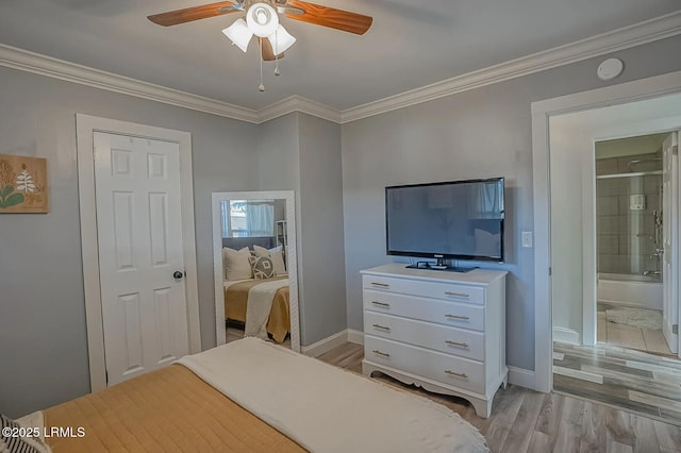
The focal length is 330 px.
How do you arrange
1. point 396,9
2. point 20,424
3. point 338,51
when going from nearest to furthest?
point 20,424 < point 396,9 < point 338,51

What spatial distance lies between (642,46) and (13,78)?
12.8ft

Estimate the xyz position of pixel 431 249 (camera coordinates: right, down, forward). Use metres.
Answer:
(0.74, 0.19, 2.69)

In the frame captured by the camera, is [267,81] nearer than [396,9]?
No

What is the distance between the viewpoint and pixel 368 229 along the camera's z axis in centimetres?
335

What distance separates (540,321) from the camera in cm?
240

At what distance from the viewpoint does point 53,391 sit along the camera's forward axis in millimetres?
2193

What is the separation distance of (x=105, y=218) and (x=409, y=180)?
8.15ft

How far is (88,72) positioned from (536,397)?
392cm

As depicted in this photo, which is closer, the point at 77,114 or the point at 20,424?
the point at 20,424

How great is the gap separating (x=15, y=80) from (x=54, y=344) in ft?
5.63

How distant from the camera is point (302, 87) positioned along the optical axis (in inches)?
109

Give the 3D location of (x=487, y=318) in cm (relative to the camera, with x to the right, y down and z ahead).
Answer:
(97, 61, 217)

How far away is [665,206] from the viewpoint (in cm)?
309

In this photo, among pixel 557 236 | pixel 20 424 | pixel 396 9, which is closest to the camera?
pixel 20 424

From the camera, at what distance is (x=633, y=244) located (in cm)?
461

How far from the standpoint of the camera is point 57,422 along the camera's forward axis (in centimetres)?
124

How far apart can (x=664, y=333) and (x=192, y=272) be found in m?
4.62

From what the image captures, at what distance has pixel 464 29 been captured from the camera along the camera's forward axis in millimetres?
1956

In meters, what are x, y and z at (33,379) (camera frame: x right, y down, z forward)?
(-1.98, 0.99, 2.12)

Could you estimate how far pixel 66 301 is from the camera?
2248mm

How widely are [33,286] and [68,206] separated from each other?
554mm

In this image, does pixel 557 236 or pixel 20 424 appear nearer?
pixel 20 424
